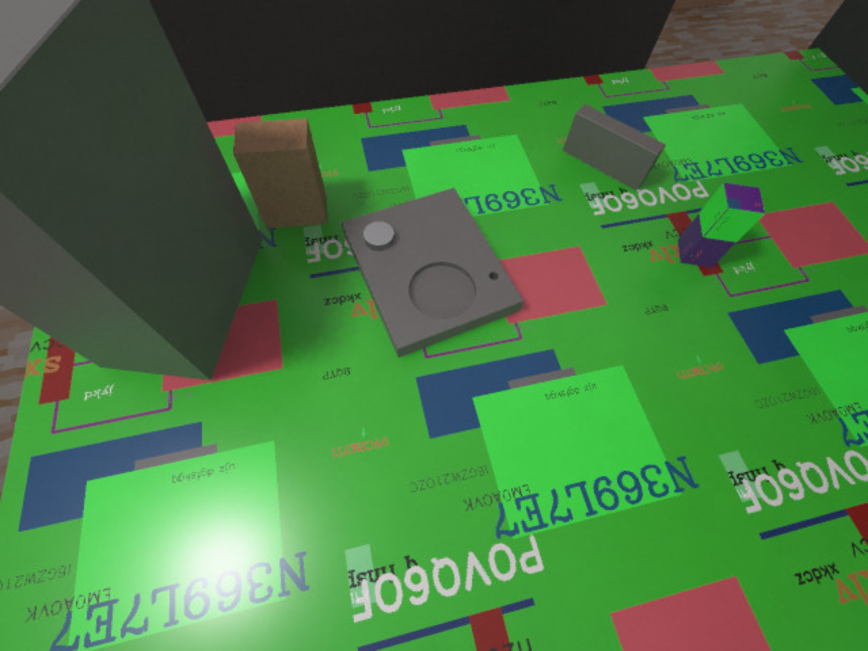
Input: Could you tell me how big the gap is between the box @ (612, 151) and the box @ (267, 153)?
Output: ~0.228 m
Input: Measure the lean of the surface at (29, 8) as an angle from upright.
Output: ~90 deg
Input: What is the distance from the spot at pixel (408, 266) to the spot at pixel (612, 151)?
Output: ~0.216 m
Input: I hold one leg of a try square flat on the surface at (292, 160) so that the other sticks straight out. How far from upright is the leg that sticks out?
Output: ~90 deg
